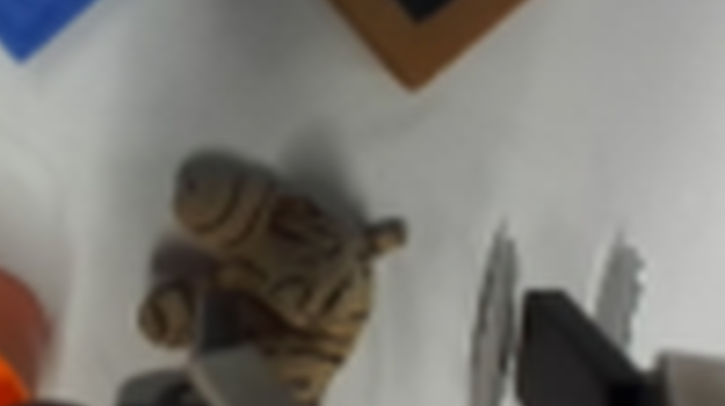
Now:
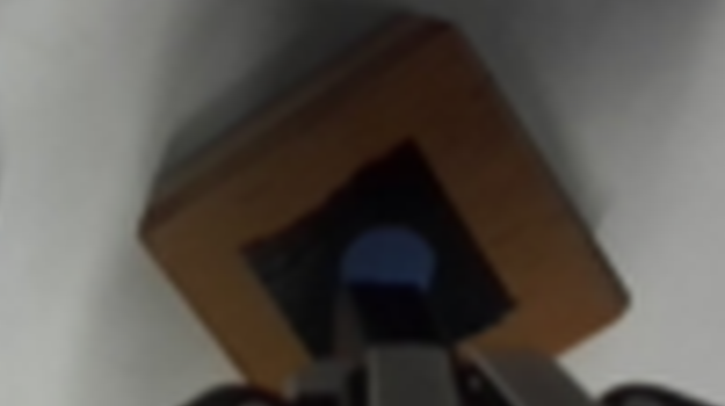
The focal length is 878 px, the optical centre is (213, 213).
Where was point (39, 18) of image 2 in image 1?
out of view
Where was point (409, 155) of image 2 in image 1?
out of view
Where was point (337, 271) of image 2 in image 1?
out of view
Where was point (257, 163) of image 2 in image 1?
out of view
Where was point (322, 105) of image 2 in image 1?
out of view
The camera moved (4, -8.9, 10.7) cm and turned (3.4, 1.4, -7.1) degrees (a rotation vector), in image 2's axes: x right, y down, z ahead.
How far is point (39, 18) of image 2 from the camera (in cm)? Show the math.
Same point in image 1: out of view, so can't triangulate
Depth by eye: about 23.4 cm
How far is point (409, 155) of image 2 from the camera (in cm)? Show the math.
Same point in image 1: out of view, so can't triangulate
Depth by eye: about 20.4 cm
